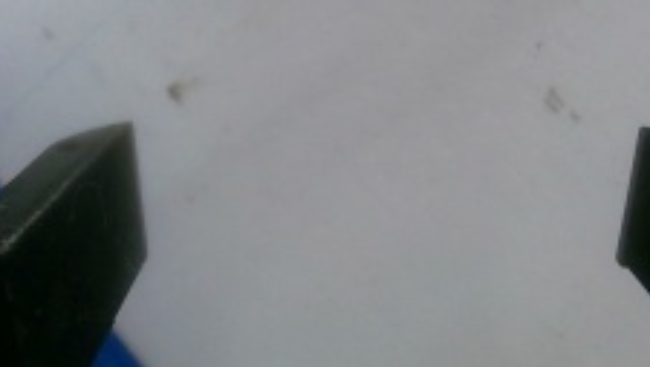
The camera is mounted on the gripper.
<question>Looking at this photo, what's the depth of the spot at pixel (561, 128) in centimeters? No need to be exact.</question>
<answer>23 cm</answer>
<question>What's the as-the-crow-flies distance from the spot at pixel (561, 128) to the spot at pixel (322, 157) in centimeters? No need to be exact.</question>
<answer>9 cm</answer>
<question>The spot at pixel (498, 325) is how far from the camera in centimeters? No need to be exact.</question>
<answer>25 cm</answer>
